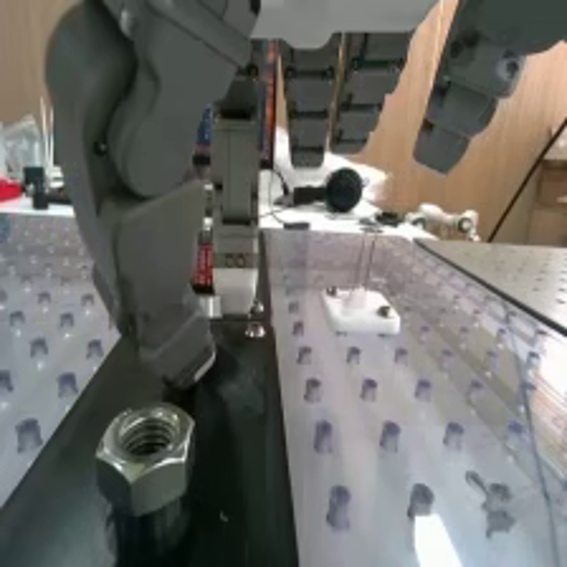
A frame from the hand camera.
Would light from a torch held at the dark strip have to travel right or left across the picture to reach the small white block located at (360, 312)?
right
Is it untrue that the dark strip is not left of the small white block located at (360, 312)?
yes
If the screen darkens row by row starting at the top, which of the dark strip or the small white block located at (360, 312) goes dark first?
the small white block
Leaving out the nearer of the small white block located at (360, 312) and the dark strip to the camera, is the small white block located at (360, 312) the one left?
yes
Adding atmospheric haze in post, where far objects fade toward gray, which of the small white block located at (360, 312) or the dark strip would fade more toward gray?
the small white block
